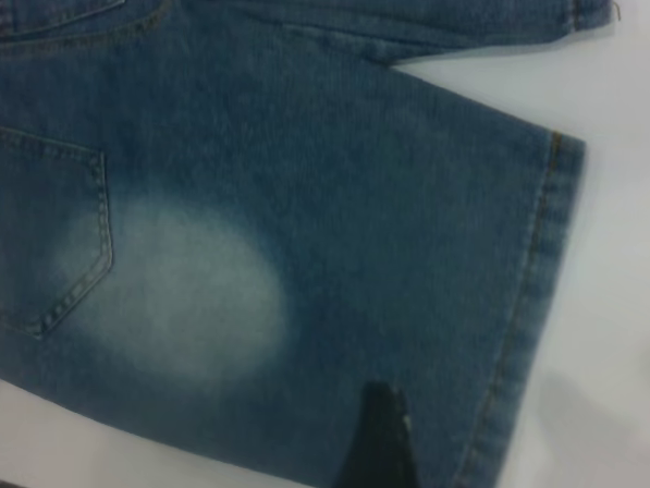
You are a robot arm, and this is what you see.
Q: How far back from the lens is the spot at (x=466, y=398), in meters? Roughly is fine.
A: 0.30 metres.
Q: How much extra depth does the spot at (x=0, y=210) have over the spot at (x=253, y=233), in meters? Roughly is fine.
A: 0.07 metres.
Q: Depth to the spot at (x=461, y=288), please. Give it in meters. Roughly is fine.
A: 0.31 metres.
Q: What distance separates the spot at (x=611, y=322) from the camera, in meters? Roughly is fine.
A: 0.29 metres.
Q: Estimate how far from the lens the spot at (x=635, y=22) is. Give it in meters. Roughly is fine.
A: 0.30 metres.
Q: Need depth of the spot at (x=396, y=200) from the camera. Give it in meters. Roughly is fine.
A: 0.33 metres.
